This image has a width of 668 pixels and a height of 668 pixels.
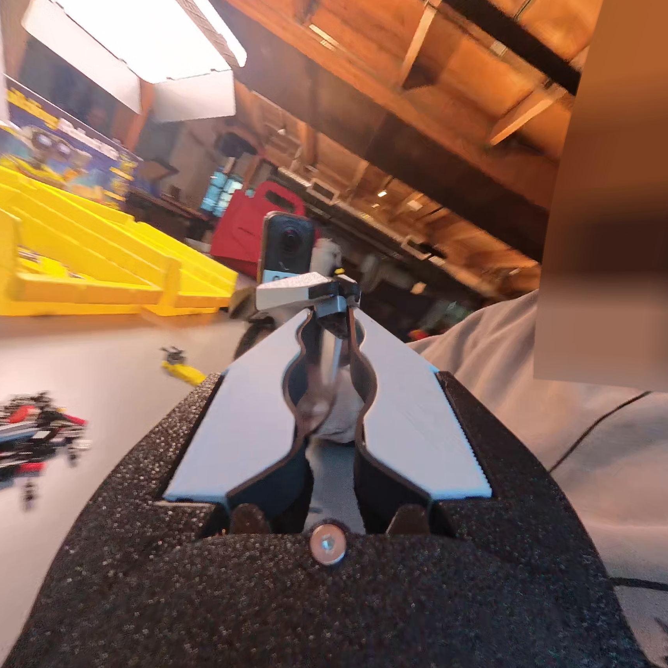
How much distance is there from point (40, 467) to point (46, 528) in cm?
4.2

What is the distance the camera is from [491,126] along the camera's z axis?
3.75 metres

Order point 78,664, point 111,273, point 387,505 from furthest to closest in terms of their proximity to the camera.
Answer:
1. point 111,273
2. point 387,505
3. point 78,664

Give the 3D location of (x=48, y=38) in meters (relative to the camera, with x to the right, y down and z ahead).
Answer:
(-0.451, -0.465, 0.523)

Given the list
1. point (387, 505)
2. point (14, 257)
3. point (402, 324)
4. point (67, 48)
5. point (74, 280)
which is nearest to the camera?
point (387, 505)

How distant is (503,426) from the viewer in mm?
77

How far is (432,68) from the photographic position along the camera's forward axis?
11.336 feet

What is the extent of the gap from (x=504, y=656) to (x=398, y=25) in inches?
174.52

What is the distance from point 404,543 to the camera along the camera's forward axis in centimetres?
5.1

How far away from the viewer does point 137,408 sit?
0.29 metres

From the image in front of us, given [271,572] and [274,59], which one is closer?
[271,572]

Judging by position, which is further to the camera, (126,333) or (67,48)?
(67,48)

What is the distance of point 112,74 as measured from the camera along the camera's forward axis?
2.006ft

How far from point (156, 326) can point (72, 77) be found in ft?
1.51

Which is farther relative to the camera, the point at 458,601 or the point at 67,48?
the point at 67,48

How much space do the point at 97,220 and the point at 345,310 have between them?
1.779 ft

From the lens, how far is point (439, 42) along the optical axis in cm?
311.0

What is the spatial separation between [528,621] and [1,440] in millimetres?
272

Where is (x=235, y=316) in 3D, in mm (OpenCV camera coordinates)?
(-67, -11, 219)

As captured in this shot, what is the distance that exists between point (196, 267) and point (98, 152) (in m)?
0.26

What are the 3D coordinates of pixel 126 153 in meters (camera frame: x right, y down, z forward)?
(-0.415, -0.358, 0.652)

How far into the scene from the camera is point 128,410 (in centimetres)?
28.3

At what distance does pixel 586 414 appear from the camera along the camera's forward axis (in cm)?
21.9
